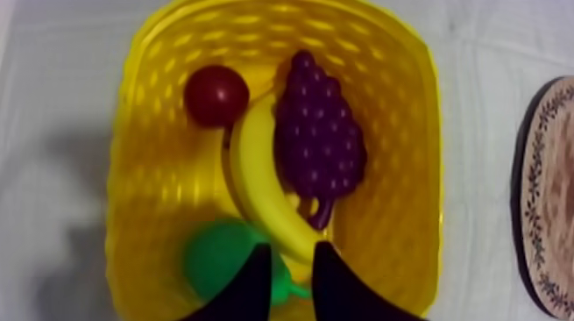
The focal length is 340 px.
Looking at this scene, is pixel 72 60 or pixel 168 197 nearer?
pixel 168 197

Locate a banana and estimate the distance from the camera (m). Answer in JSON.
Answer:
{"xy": [257, 181], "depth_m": 0.255}

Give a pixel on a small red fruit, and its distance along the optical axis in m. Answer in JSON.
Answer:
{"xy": [216, 96], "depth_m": 0.254}

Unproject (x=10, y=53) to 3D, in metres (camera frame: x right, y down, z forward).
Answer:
(-0.337, -0.133, 0.297)

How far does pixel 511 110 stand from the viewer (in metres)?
0.311

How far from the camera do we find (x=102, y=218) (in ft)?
0.927

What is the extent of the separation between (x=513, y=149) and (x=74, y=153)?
1.492ft

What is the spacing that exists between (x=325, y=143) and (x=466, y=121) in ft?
0.543

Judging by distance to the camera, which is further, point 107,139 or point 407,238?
point 107,139

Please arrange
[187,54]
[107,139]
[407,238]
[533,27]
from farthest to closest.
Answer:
[533,27] > [107,139] > [187,54] > [407,238]

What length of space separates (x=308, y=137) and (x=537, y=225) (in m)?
0.276

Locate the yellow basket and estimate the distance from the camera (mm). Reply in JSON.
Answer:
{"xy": [403, 172], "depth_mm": 230}

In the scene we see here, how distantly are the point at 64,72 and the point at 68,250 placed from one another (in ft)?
0.610

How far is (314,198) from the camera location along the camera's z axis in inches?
10.26

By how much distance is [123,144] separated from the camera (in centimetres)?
18.1

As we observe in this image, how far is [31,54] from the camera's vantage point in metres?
0.297

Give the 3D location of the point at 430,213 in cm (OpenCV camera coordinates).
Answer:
(9.2, 3.4, 20.1)

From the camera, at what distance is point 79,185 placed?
28.5cm

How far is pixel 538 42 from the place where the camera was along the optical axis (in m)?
0.324

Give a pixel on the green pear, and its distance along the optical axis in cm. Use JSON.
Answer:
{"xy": [216, 260], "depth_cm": 23.0}

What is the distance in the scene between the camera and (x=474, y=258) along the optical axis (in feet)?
0.960
